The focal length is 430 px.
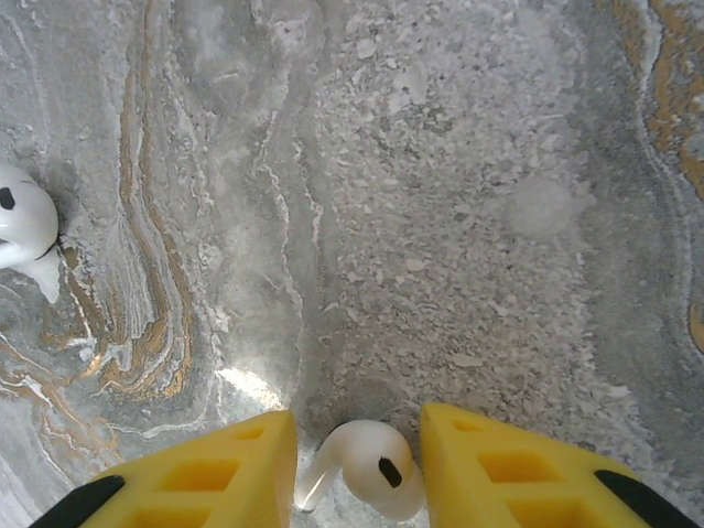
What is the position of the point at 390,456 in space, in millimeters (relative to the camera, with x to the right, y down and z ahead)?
(8, 40, 89)

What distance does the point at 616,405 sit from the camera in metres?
0.08

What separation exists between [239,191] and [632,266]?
0.269 ft

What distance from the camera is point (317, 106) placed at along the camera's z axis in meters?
0.09

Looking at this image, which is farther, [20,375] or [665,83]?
[20,375]

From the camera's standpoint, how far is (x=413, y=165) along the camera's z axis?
88 mm

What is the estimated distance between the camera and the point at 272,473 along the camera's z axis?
0.233 feet

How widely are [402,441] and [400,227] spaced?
0.152ft

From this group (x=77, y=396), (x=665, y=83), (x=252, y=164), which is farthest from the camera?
(x=77, y=396)

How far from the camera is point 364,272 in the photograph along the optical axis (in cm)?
9.3

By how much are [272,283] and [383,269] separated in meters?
0.03

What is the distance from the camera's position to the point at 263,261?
0.323 feet

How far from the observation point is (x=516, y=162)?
83mm

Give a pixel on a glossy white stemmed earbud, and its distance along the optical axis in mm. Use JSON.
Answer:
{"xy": [371, 465], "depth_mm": 88}

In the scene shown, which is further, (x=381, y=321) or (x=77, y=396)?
(x=77, y=396)

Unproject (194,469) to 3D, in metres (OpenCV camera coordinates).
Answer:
(-0.026, 0.034, 0.071)

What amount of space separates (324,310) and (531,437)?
48 mm

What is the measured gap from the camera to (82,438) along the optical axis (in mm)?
119
